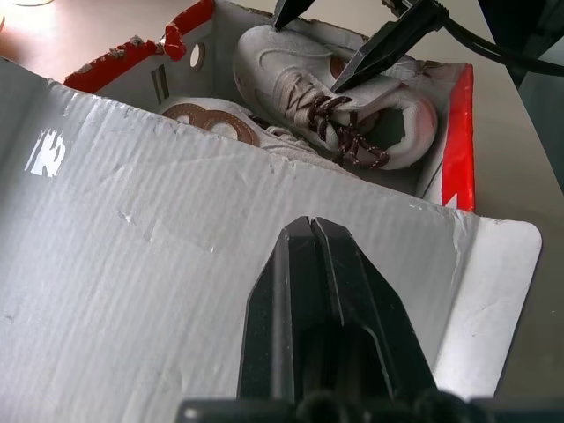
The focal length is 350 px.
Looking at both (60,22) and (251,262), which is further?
(60,22)

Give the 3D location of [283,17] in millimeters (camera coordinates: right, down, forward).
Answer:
(1, -128, 224)

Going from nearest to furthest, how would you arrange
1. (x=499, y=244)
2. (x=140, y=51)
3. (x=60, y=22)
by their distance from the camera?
(x=499, y=244) < (x=140, y=51) < (x=60, y=22)

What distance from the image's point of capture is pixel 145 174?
12.6cm

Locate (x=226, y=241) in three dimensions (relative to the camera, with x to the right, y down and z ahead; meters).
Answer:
(-0.019, 0.010, 0.117)

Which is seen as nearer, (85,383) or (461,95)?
(85,383)

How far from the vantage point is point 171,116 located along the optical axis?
19.3 centimetres

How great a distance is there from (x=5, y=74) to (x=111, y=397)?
0.410 feet

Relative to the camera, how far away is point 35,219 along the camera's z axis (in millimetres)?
124

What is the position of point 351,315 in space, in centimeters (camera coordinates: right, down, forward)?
(1.2, 1.8, 6.0)

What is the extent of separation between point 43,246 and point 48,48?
30.5cm

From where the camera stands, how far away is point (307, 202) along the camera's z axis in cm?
11.9

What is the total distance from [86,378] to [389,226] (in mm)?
109

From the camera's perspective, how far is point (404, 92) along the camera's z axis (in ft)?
0.68

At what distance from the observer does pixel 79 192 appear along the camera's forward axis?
0.412ft

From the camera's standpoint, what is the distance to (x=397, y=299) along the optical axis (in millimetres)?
66

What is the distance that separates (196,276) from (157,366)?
3.0 centimetres

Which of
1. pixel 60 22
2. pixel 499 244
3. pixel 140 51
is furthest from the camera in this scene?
pixel 60 22

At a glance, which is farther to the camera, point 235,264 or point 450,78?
point 450,78

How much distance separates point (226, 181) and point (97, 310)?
0.06 meters

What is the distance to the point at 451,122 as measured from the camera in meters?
0.18

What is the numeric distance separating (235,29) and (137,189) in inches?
6.49

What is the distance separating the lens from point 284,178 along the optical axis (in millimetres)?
122
